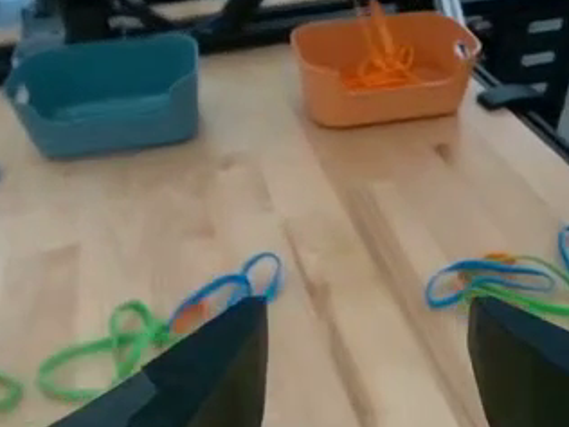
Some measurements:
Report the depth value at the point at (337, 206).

Roughly 0.425 metres.

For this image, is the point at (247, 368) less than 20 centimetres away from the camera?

Yes.

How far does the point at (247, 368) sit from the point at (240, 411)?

I get 0.006 metres.

